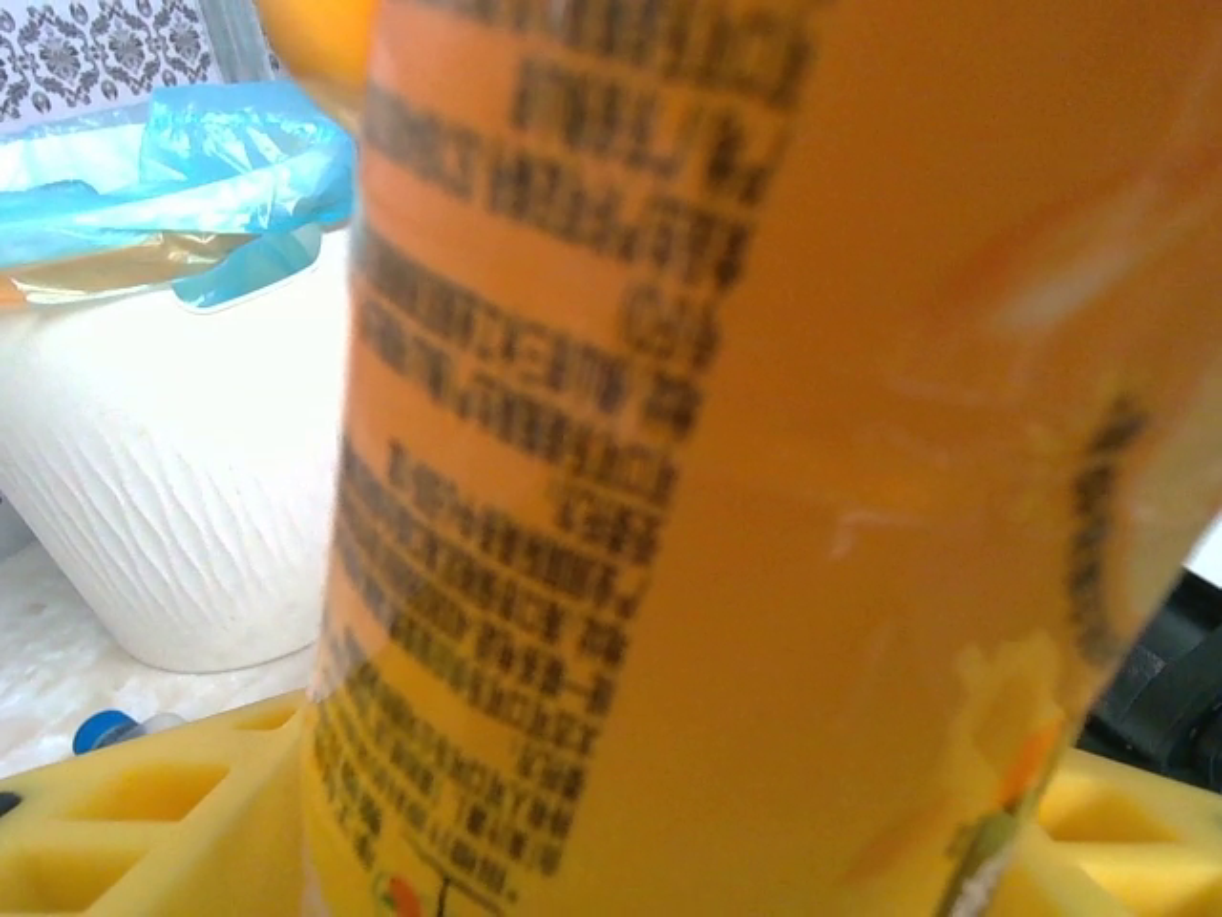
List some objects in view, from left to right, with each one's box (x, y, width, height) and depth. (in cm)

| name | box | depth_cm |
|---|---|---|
| blue plastic bag | [0, 80, 355, 197] | 41.4 |
| white trash bin | [0, 233, 348, 439] | 39.2 |
| black plastic object | [1079, 571, 143, 220] | 28.7 |

